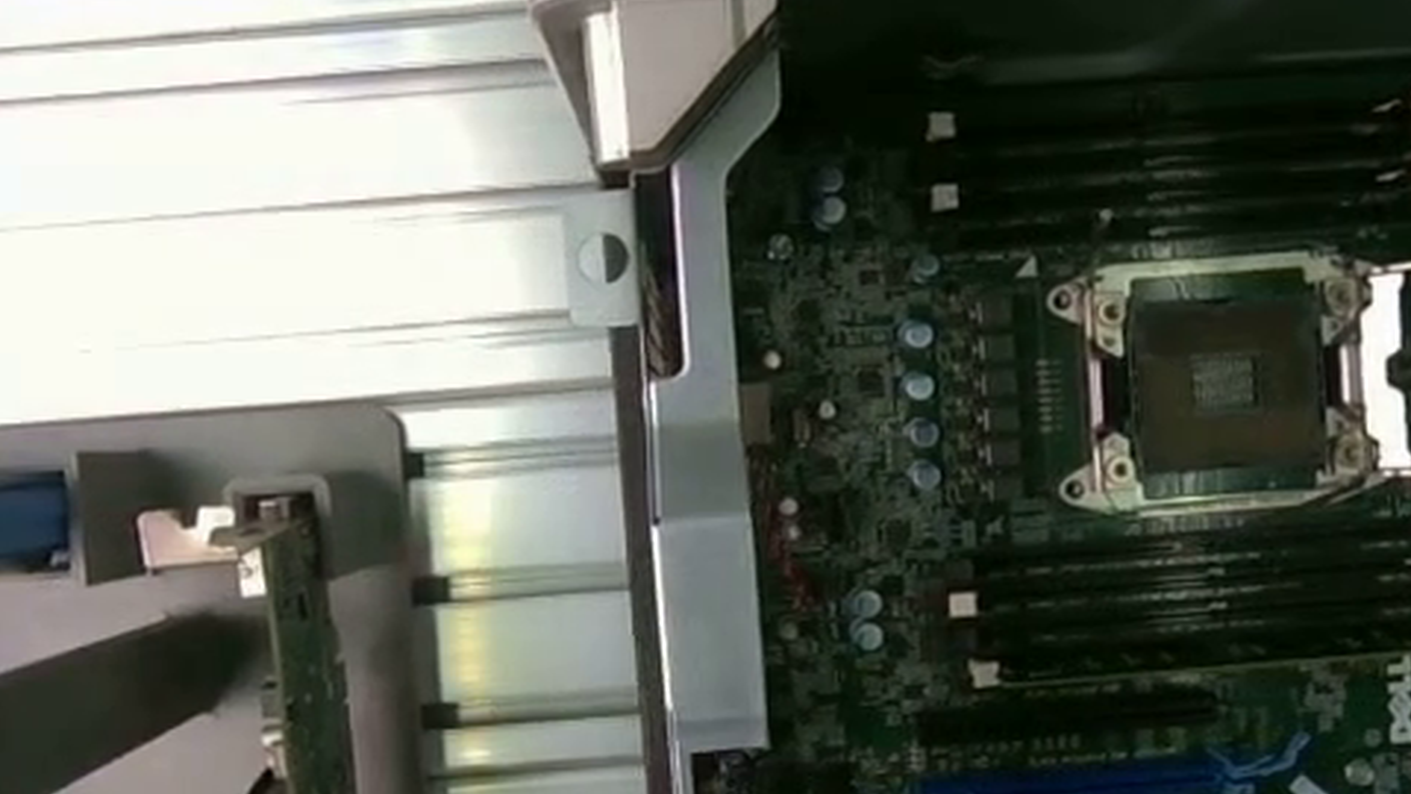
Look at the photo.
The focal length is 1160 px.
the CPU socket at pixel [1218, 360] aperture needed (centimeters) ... 8
